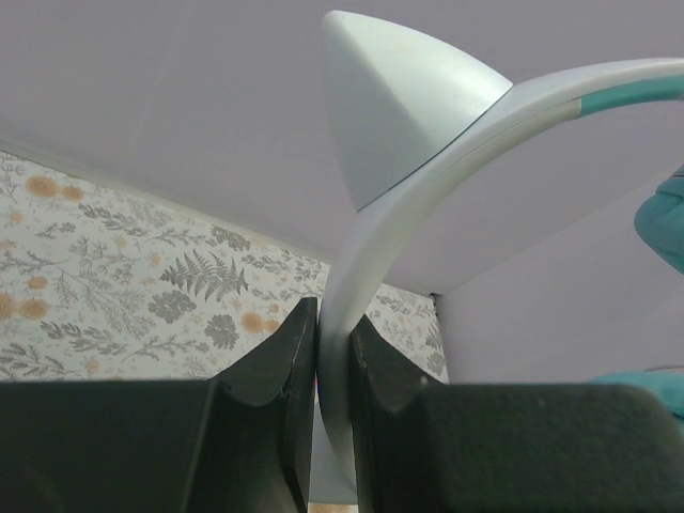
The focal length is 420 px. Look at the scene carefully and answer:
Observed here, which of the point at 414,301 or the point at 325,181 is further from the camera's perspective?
the point at 414,301

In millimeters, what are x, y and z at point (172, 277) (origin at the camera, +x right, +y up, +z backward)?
(-264, -28, -687)

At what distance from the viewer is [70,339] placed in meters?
0.55

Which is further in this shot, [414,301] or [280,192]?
[414,301]

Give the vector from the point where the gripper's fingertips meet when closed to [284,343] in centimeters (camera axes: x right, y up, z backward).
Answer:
(-1.0, -0.2, 4.8)

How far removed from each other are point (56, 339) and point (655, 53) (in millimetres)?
923

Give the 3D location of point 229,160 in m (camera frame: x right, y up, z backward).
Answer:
(-0.178, 0.170, -0.716)

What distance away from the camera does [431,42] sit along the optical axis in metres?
0.10

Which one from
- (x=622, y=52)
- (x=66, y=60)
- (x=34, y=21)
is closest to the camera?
(x=34, y=21)

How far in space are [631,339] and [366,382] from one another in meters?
0.86

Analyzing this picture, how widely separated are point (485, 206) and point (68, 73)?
2.439 ft

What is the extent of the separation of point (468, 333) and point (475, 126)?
39.33 inches

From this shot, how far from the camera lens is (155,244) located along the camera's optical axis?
69.7 cm

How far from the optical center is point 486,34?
1.849ft

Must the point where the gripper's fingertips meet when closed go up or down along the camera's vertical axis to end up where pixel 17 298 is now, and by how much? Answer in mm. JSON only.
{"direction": "down", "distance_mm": 32}

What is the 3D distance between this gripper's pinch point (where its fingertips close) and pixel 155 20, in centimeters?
54.1

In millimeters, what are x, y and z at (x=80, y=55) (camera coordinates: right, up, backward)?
(-338, 274, -552)

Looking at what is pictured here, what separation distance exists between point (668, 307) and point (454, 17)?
603mm

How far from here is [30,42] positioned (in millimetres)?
536

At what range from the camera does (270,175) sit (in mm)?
749

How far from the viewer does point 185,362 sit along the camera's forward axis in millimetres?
630

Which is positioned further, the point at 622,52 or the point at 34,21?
the point at 622,52

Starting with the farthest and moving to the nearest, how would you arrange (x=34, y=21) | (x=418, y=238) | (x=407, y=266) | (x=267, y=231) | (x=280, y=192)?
(x=407, y=266) → (x=418, y=238) → (x=267, y=231) → (x=280, y=192) → (x=34, y=21)

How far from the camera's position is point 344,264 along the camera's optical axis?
4.45 inches

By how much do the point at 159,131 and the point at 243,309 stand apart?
32.1cm

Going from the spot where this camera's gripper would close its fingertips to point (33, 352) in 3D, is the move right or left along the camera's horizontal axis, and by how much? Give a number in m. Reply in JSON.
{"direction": "left", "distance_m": 0.377}

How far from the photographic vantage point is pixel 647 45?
1.931 feet
